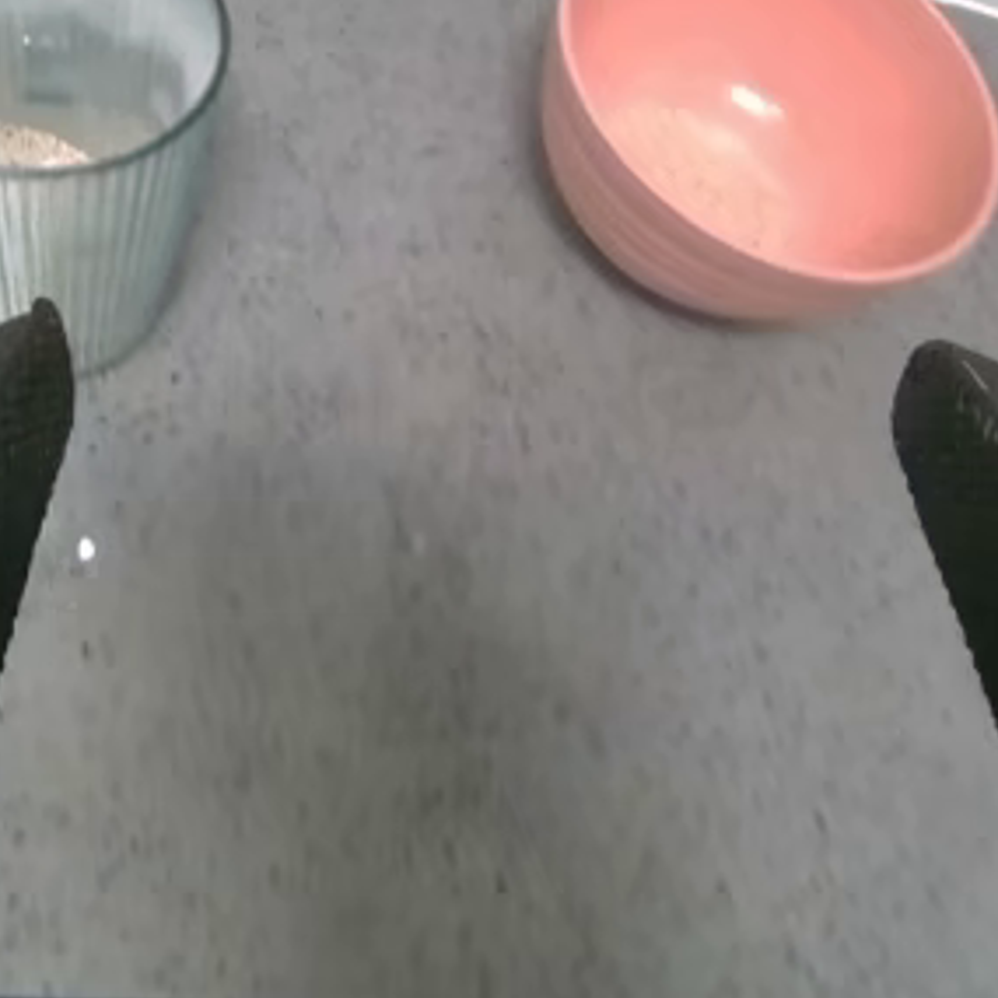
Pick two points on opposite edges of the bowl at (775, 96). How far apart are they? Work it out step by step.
Actual span ≈ 14.6 cm
Edge pixels: (541, 108), (996, 108)
Apparent span = 996 - 541 = 455 px
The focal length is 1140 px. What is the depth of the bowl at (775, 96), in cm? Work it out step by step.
Depth = focal length × actual span / apparent span = 1140 × 14.6 / 455 = 36.6 cm
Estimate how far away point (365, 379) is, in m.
0.344
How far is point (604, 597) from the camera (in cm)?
33.2
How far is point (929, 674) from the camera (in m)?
0.347
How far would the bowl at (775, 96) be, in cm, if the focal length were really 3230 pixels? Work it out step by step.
Depth = focal length × actual span / apparent span = 3230 × 14.6 / 455 = 103.6 cm
